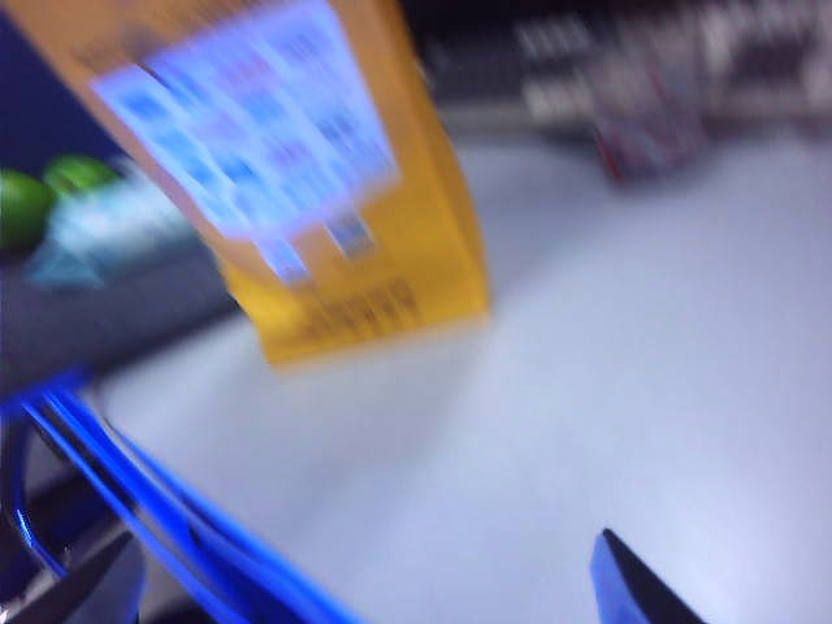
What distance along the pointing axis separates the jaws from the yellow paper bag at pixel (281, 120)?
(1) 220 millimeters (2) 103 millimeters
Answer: 1
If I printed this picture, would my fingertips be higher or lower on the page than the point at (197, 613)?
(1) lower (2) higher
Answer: 2
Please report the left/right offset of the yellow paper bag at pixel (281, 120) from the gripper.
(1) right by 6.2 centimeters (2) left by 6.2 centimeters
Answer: 2
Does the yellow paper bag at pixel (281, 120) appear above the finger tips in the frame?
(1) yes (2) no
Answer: 1
